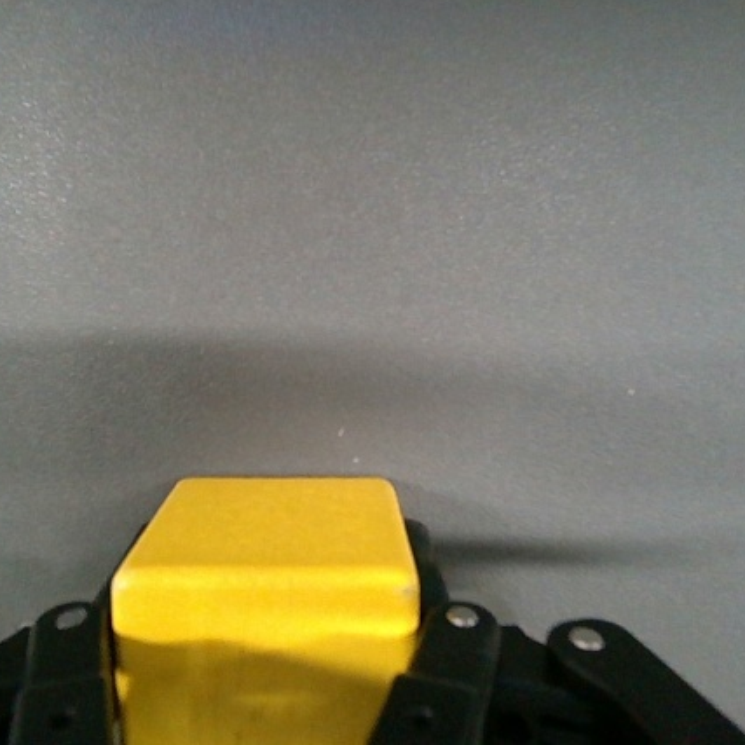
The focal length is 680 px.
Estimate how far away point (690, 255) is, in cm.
14.8
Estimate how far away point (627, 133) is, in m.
0.146
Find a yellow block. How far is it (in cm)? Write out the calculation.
Location: (264, 595)
Edges: (112, 611), (417, 611)
Size in the image = 417 - 112 = 305 px
Physical size ≈ 4.9 cm
Distance = focal length * physical size / size in the image = 680 * 4.9 / 305 = 10.9 cm
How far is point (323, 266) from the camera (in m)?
0.150
